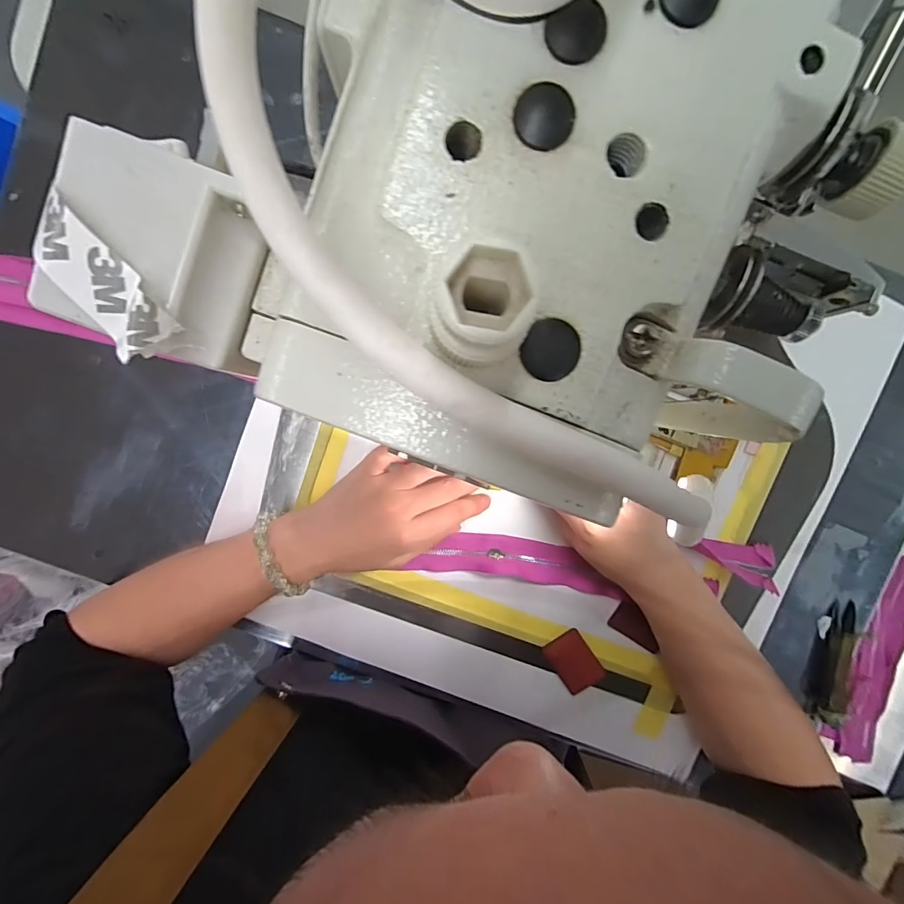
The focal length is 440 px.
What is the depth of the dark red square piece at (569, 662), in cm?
37.0
